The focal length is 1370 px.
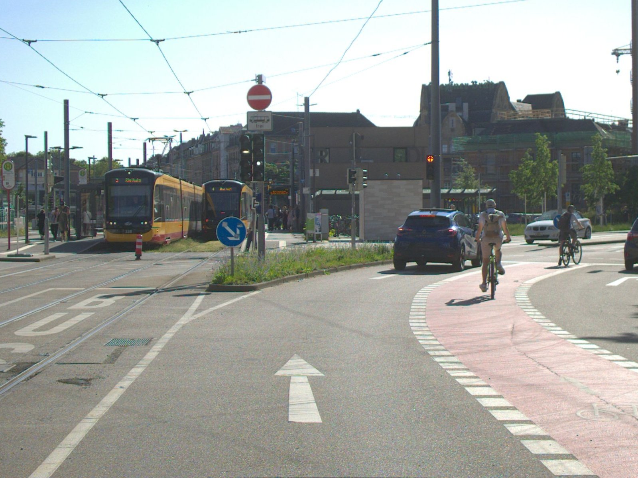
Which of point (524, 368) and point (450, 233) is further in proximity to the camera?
point (450, 233)

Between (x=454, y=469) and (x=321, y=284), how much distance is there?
2020cm

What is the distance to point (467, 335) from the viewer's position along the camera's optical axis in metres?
17.8

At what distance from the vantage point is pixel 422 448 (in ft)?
29.6

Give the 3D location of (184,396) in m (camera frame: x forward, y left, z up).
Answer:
(11.53, 1.13, -1.32)

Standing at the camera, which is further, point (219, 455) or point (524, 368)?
point (524, 368)

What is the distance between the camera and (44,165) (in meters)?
58.6

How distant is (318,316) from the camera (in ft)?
68.6

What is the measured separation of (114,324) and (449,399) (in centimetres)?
881

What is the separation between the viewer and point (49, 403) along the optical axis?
433 inches

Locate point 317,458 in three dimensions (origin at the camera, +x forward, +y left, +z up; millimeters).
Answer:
(8565, 11, -1366)

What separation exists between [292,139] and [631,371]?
18.2 m

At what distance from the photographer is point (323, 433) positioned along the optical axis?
9563mm

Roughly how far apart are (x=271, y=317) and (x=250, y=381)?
7.74 m

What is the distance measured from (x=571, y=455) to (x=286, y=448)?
184cm

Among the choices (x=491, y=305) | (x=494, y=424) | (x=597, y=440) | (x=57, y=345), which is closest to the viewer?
(x=597, y=440)

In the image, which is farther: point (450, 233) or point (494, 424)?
point (450, 233)

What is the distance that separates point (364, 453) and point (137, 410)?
2.36 m

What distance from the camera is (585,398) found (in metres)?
11.4

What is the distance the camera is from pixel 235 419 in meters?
10.1

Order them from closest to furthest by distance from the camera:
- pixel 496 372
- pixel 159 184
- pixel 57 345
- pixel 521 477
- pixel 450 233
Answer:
pixel 521 477 < pixel 496 372 < pixel 57 345 < pixel 450 233 < pixel 159 184

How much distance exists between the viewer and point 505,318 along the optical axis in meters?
20.6

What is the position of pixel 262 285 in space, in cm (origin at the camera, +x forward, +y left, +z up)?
(2640, 109, -90)
